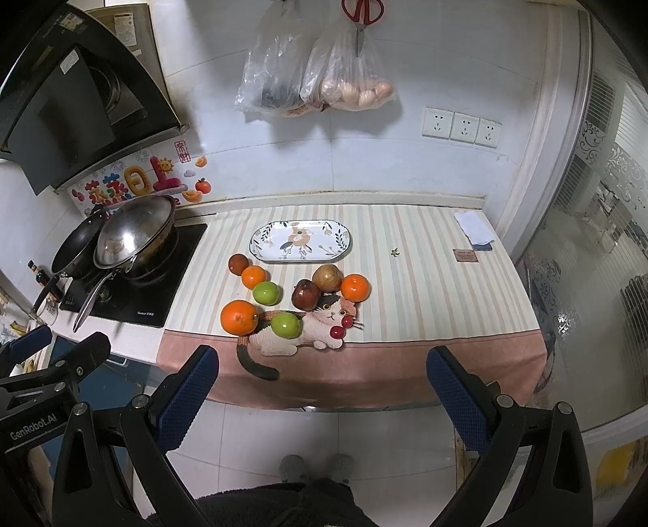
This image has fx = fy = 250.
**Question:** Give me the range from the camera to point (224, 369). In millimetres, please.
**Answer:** Somewhere near 485 mm.

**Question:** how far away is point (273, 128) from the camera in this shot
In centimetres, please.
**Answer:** 61.2 cm or so.

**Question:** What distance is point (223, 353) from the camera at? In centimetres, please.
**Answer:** The camera is 50.9 cm from point (223, 353).

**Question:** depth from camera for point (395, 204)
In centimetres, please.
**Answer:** Around 79.3 cm.

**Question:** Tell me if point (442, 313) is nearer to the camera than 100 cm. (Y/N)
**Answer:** Y

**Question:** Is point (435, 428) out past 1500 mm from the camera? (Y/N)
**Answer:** N

